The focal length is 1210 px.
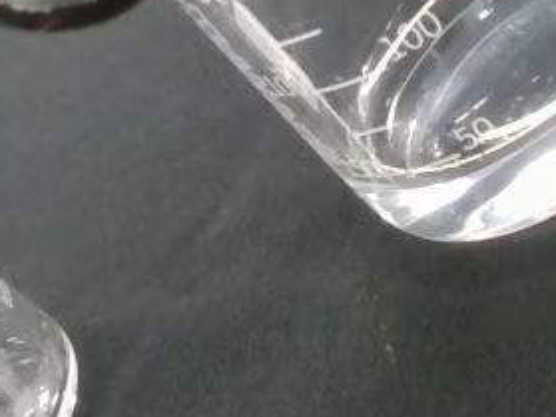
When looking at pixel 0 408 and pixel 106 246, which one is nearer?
pixel 0 408

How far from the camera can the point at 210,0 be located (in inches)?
6.18

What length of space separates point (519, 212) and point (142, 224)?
0.103 m

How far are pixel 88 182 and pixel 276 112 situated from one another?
58mm

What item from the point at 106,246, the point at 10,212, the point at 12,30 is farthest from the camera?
the point at 12,30

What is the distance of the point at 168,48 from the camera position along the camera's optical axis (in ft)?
1.001

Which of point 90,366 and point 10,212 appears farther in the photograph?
point 10,212

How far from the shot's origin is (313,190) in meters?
0.216

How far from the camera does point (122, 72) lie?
31.4 centimetres

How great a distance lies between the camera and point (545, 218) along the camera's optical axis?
0.169 m

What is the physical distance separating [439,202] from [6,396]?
8.5cm

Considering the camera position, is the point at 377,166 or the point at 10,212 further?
the point at 10,212

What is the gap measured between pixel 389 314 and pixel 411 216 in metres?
0.015

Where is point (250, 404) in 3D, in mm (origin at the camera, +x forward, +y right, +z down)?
(186, -4, 30)

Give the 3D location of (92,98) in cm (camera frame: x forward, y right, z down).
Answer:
(31.6, -4.7, -2.7)

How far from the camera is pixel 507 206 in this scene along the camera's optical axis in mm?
168

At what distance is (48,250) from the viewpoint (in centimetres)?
27.2

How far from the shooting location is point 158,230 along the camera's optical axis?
0.245m

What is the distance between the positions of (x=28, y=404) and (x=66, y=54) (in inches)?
6.27

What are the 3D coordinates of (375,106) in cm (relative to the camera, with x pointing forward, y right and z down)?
(16.1, 1.3, -1.3)

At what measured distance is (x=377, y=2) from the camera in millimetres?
149

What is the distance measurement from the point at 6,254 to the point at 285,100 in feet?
0.448

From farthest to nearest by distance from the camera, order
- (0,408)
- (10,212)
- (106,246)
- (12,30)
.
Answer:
(12,30) → (10,212) → (106,246) → (0,408)
